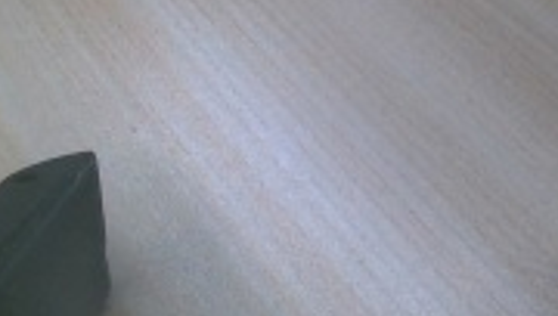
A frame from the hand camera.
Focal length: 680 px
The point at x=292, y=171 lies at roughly 11.0cm from the camera.
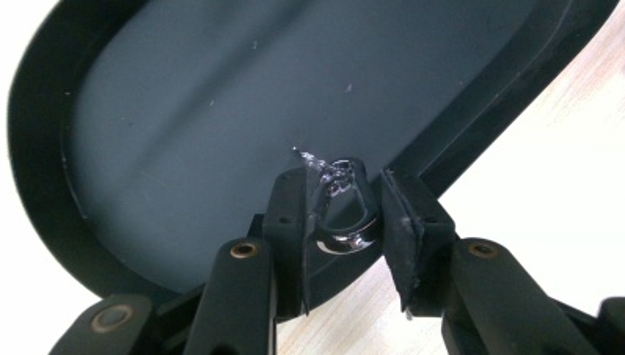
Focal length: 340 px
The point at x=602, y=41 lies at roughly 18.3cm from the camera.
